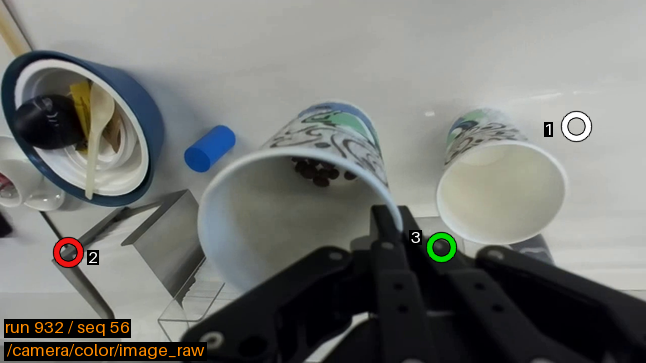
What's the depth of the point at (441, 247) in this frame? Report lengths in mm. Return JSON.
{"result_mm": 126}
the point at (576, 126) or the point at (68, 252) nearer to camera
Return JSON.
{"result": "point at (576, 126)"}
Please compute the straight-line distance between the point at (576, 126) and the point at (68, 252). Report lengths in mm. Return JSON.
{"result_mm": 574}
